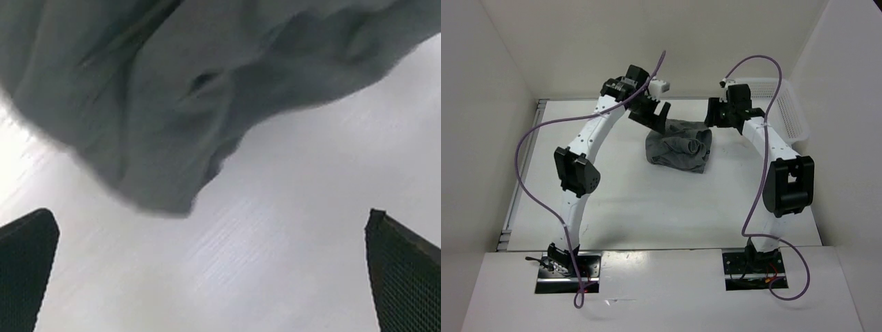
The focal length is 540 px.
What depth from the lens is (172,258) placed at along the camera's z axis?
1.179 feet

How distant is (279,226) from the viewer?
37.0 centimetres

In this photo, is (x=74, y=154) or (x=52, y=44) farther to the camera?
(x=74, y=154)

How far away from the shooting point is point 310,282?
0.388 m

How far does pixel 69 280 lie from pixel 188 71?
0.166m

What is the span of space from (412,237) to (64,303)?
0.282m

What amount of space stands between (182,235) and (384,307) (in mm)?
238

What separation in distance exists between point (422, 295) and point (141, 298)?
28.3cm

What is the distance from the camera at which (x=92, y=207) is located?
338 millimetres

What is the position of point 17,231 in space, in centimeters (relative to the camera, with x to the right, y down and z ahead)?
(-4.7, 1.5, 12.4)

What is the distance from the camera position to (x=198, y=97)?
0.279m

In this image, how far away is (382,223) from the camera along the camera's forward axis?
13.1cm

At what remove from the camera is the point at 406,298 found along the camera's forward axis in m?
0.112

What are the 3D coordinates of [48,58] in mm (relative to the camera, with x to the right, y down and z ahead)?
(-90, -57, 282)

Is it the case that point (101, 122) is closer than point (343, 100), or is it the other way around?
point (101, 122)

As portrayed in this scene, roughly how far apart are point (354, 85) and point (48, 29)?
17.4cm

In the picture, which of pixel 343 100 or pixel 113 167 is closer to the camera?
pixel 113 167

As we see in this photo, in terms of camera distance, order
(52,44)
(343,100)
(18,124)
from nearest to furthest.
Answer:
(52,44), (18,124), (343,100)

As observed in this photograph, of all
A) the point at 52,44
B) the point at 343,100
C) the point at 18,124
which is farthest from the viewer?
the point at 343,100

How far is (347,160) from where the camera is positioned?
14.53 inches

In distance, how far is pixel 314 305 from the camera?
1.293 feet

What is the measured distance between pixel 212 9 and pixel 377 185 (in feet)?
0.611

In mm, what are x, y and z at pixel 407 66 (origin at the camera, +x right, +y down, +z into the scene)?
(127, -68, 361)
